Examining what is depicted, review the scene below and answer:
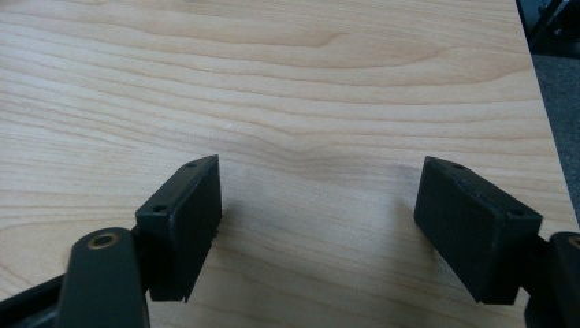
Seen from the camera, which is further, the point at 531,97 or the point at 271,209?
the point at 531,97

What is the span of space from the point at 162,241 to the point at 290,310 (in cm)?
4.7

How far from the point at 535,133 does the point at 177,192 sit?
138mm

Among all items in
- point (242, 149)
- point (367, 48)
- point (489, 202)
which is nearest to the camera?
point (489, 202)

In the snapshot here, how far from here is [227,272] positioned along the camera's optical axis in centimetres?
9.5

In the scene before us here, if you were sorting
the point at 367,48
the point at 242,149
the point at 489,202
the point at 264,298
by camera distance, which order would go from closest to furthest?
the point at 489,202, the point at 264,298, the point at 242,149, the point at 367,48

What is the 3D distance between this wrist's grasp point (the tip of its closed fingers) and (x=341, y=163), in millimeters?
13

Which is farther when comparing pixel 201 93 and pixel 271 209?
pixel 201 93

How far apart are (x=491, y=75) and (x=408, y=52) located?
3.9cm

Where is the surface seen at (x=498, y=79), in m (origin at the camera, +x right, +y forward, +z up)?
(0.095, 0.135, 0.038)

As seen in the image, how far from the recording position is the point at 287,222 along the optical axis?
103 mm

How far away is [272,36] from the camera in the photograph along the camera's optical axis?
5.94 inches

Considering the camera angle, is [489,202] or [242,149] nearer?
[489,202]

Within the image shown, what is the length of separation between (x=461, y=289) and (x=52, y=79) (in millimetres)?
188

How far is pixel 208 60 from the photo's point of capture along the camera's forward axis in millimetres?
143

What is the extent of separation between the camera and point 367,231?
0.101m

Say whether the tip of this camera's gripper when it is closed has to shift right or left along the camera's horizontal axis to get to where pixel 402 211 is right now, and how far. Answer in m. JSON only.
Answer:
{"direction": "right", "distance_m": 0.031}

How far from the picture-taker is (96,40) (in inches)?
5.95

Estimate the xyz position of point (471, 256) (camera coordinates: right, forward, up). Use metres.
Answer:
(0.041, 0.067, -0.021)

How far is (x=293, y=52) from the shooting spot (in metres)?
0.145

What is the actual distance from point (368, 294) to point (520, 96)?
11.1 centimetres

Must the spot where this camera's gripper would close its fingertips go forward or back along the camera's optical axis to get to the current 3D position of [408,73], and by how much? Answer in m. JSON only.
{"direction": "forward", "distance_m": 0.025}

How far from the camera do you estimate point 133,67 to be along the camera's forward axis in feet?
0.463

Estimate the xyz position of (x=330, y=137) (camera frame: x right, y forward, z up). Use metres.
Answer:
(0.016, 0.120, 0.011)

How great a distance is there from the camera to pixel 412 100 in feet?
0.424

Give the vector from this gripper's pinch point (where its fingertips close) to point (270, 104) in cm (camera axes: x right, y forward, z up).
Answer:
(-1.7, 1.6, 3.2)

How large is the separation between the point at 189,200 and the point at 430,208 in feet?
0.213
